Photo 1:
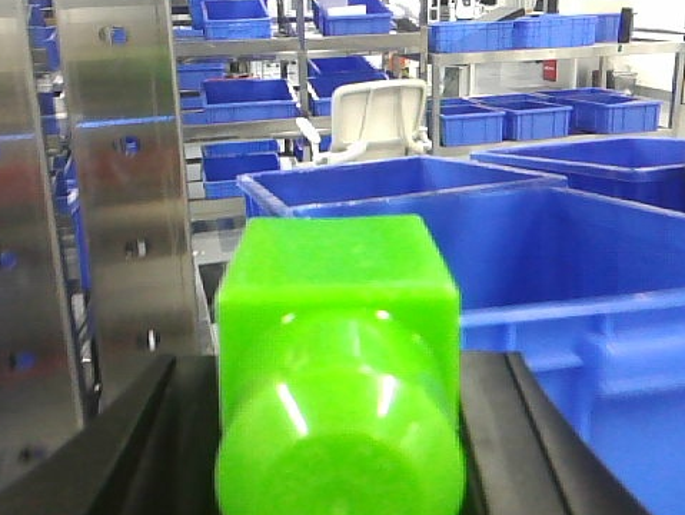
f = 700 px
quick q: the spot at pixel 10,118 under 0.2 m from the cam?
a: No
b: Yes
a

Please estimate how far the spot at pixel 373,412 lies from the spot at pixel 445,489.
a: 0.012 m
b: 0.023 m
a

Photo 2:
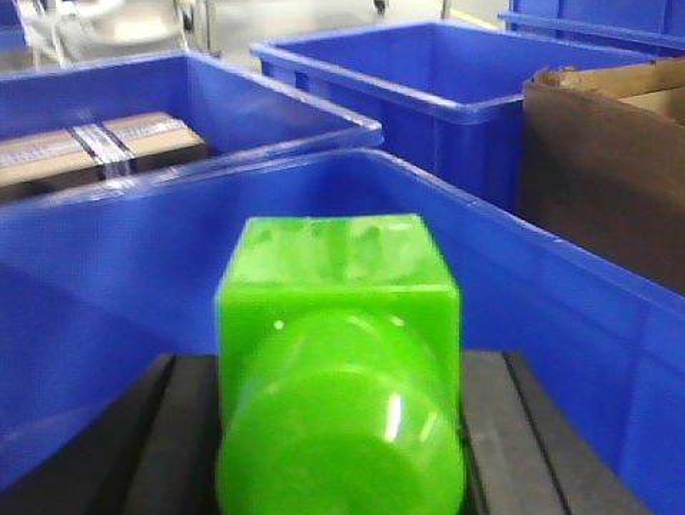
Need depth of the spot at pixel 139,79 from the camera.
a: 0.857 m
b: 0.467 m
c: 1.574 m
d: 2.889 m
a

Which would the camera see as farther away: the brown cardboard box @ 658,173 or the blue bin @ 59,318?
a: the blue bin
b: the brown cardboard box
b

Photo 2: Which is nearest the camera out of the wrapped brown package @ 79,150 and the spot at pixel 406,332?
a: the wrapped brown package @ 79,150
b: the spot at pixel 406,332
b

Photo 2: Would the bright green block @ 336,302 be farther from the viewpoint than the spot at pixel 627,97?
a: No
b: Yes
a

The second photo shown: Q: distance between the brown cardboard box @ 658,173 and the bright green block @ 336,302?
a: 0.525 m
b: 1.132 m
a

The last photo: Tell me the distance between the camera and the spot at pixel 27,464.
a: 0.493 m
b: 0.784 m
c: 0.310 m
a

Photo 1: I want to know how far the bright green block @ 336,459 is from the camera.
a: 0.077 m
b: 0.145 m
a

